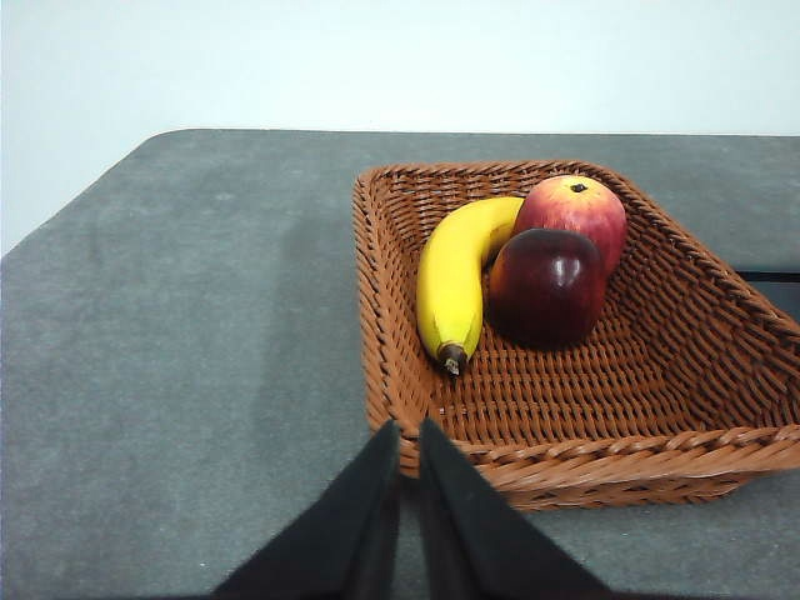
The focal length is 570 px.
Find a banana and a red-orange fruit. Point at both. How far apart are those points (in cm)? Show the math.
Banana: at (454, 283), depth ≈ 31.0 cm
Red-orange fruit: at (575, 211), depth ≈ 33.6 cm
Gap in the image plane ≈ 8.5 cm
Depth gap = 33.6 - 31.0 = 2.6 cm
Distance = sqrt(gap in the image plane^2 + depth gap^2) = sqrt(8.5^2 + 2.6^2) = 8.9 cm
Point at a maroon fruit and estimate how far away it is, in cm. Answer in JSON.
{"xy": [545, 288], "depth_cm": 29.5}
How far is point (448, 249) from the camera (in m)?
0.338
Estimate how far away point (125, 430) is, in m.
0.282
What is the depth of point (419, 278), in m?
0.327
